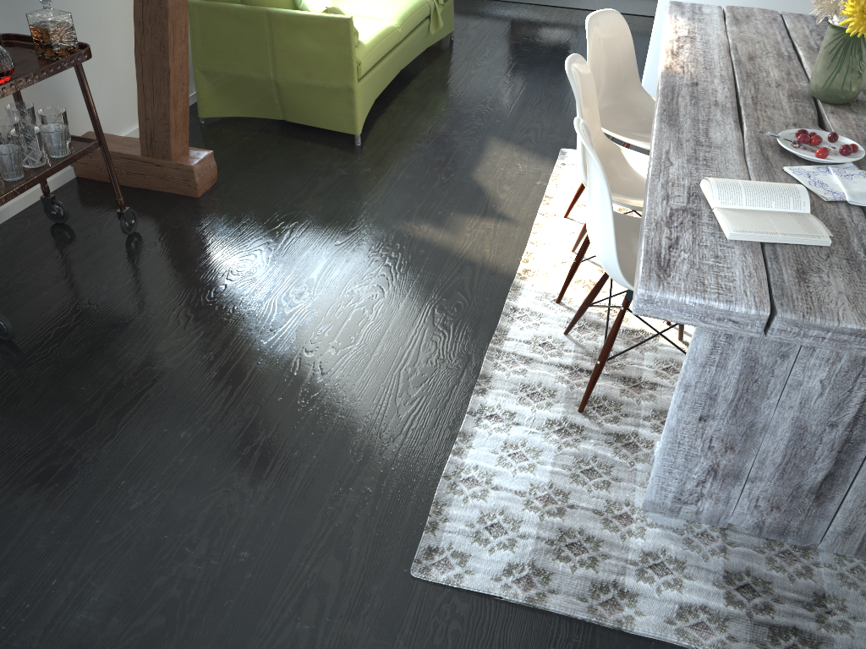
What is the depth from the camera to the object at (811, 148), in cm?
187.1
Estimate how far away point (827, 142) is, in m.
1.852
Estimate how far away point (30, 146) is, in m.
2.449
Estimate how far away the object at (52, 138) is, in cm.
257.3
